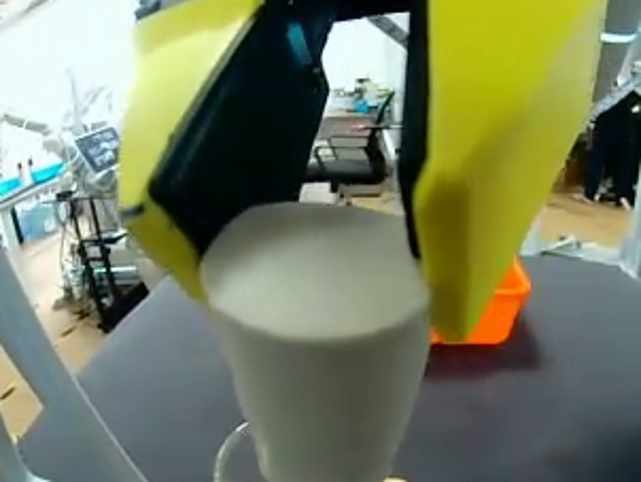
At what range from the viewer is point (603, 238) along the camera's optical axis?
9.571ft

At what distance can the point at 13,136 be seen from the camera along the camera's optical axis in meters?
3.126

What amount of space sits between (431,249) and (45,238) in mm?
4997

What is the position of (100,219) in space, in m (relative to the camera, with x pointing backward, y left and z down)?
(-2.662, 1.399, -0.205)

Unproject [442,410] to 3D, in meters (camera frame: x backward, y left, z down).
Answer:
(-0.336, -0.099, 0.136)

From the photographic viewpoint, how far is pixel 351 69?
481.8cm

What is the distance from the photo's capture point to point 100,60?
14.939 feet

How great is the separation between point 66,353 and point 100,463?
212.3 cm

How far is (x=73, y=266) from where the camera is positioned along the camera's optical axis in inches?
104.23

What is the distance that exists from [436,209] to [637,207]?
2.485 meters

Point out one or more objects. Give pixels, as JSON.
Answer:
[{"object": "white stopper", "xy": [317, 340]}]

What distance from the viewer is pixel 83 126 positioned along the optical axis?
2778 mm

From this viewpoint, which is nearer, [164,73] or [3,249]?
[164,73]

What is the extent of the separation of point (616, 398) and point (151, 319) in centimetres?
52.2

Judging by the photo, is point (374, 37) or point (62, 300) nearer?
point (62, 300)

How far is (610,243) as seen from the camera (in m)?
2.846

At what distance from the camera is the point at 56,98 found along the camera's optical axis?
177.20 inches

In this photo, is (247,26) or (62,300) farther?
(62,300)
